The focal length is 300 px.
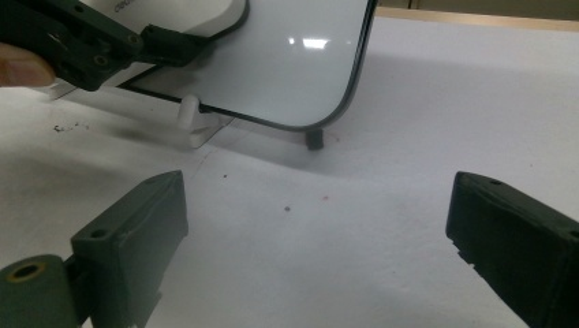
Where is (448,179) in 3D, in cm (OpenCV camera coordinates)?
(9.0, 0.9, 16.6)

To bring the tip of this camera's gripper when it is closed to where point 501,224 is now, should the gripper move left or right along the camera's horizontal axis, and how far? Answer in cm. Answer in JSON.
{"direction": "right", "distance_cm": 4.5}

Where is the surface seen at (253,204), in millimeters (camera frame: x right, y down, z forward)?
(-20, 22, 163)

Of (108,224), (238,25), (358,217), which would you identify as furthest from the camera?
(238,25)

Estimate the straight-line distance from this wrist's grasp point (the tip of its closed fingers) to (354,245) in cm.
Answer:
5.0

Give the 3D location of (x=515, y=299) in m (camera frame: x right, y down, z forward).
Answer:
(0.056, 0.034, 0.073)

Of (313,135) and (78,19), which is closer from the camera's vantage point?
(78,19)

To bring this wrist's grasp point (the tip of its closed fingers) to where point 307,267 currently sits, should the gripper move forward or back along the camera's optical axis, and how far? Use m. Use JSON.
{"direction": "forward", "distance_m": 0.024}

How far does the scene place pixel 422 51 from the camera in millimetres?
271

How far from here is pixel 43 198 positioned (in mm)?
175

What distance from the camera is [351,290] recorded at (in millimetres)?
127

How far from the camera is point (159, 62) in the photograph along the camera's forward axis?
0.162 metres

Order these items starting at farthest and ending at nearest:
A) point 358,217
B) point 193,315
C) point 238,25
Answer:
1. point 238,25
2. point 358,217
3. point 193,315

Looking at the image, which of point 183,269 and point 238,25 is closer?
point 183,269

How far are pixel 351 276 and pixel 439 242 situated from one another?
0.046 meters

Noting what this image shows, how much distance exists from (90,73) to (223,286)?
0.115 m

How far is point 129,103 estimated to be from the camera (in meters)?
0.245

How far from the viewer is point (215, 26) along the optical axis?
0.562 ft

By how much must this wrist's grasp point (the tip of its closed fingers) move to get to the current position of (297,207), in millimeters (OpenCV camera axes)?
(-5, 17, 48)

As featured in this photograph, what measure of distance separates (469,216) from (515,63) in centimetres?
23.5

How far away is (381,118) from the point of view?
208mm

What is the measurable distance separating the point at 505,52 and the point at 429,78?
85 millimetres

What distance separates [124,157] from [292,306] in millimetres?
147

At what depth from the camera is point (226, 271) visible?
5.40 inches

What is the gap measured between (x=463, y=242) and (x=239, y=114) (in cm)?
13.1

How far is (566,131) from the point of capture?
186 millimetres

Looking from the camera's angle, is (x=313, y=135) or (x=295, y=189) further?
(x=313, y=135)
